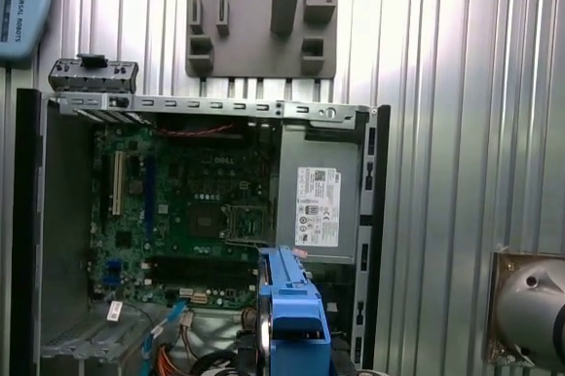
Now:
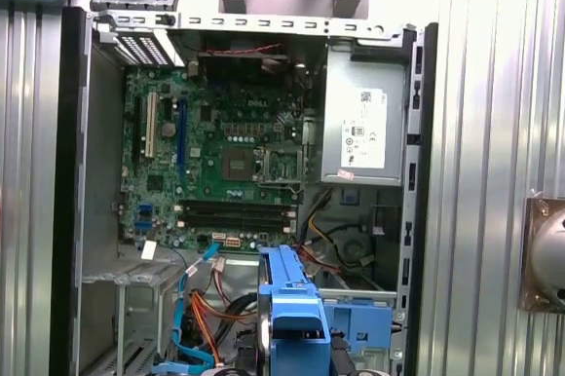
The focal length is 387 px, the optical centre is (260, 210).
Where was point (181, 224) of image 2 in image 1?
[148, 282]
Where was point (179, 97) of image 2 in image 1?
[146, 154]
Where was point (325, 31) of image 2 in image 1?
[277, 113]
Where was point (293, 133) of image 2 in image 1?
[259, 191]
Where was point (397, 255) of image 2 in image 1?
[351, 332]
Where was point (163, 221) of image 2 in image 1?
[131, 277]
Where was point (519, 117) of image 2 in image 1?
[486, 171]
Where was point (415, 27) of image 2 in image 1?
[368, 108]
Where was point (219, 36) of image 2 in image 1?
[174, 115]
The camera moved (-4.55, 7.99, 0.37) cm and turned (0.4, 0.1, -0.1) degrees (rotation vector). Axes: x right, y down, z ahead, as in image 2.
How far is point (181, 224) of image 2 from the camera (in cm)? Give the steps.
Match in image 1: (148, 282)
Lens distortion: small
With the camera's turn undone = (148, 282) rotated by (-0.4, -0.1, 0.1) degrees = (147, 285)
Shift in y = 285 − 224 = 61 px
Pixels from centre = 285 − 210 = 75 px
Depth = (focal length × move down − pixels from centre × move ahead) ÷ shift = (387 × 7.99 − 75 × 0.37) ÷ 61 = (3092.13 − 27.75) ÷ 61 = 3064.38 ÷ 61 = 50.2 cm
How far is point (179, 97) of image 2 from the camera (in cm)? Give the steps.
Match in image 1: (146, 154)
Lens distortion: small
With the camera's turn undone = (146, 154) rotated by (-0.4, -0.1, 0.1) degrees = (145, 157)
Shift in y = 157 − 97 = 60 px
Pixels from centre = 157 − 210 = -53 px
Depth = (focal length × move down − pixels from centre × move ahead) ÷ shift = (387 × 7.99 − (-53) × 0.37) ÷ 60 = (3092.13 − (-19.61)) ÷ 60 = 3111.74 ÷ 60 = 51.9 cm
